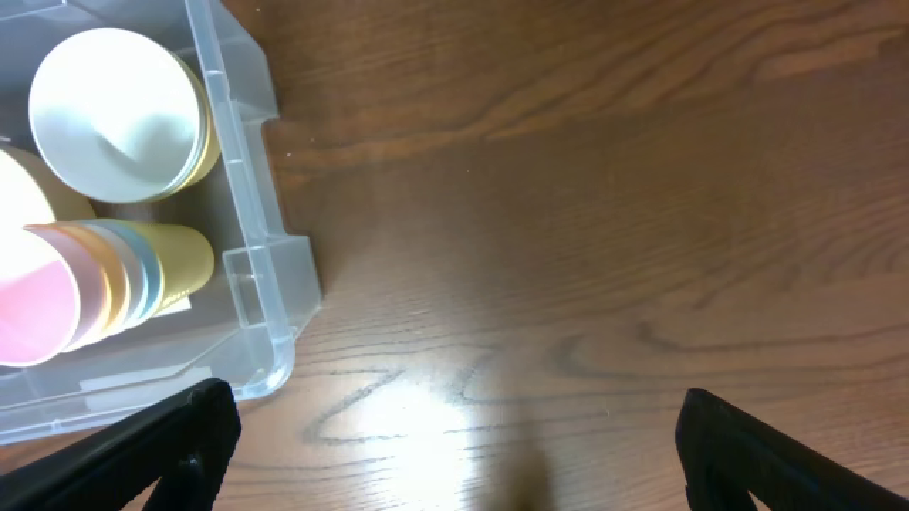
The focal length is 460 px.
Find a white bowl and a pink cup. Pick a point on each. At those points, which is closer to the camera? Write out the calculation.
White bowl: pixel (115, 107), depth ≈ 33.9 cm
Pink cup: pixel (39, 290), depth ≈ 24.2 cm
Compare the depths: 24.2 < 33.9
Answer: pink cup
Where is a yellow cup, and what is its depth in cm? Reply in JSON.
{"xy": [181, 247], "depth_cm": 34.5}
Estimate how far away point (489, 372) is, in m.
0.41
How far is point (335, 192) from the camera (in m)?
0.40
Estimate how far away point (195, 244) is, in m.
0.37
